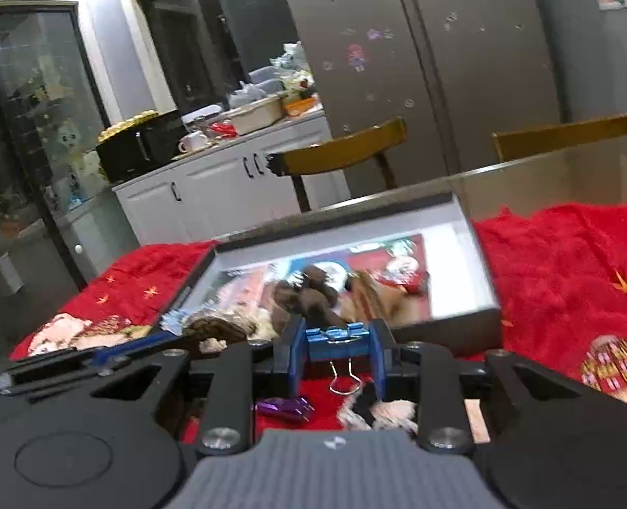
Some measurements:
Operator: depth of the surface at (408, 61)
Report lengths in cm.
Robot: 126.7 cm
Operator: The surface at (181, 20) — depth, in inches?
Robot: 81.6 in
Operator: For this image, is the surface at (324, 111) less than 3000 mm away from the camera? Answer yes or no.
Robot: yes
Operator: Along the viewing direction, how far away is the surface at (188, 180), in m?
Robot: 2.015 m
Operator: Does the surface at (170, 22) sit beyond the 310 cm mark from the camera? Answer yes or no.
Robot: no
